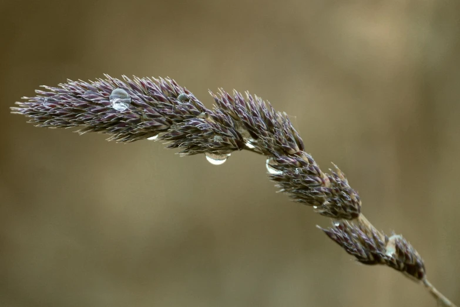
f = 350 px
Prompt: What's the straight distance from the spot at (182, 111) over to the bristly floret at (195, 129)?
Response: 0.3 cm

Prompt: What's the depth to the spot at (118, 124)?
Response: 4.4 cm

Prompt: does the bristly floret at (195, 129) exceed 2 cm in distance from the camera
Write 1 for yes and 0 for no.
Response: 1

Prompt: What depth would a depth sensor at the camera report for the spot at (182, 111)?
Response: 4.5 cm

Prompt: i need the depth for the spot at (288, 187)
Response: 4.4 cm

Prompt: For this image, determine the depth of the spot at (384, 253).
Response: 4.2 cm

